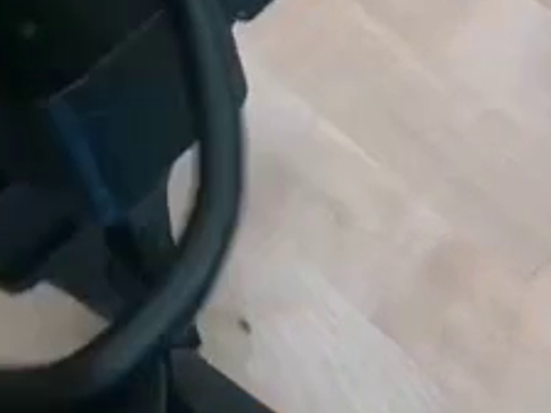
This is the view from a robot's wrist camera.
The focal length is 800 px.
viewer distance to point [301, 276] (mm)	312
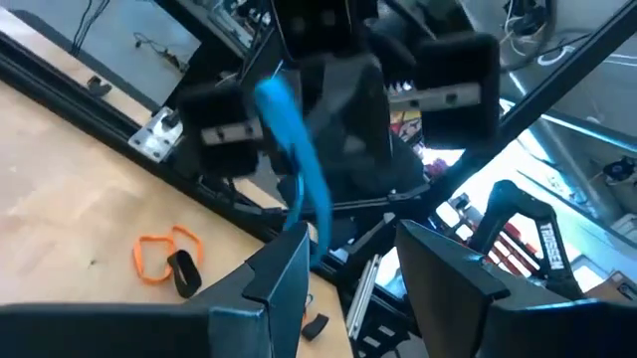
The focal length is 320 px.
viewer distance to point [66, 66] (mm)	509
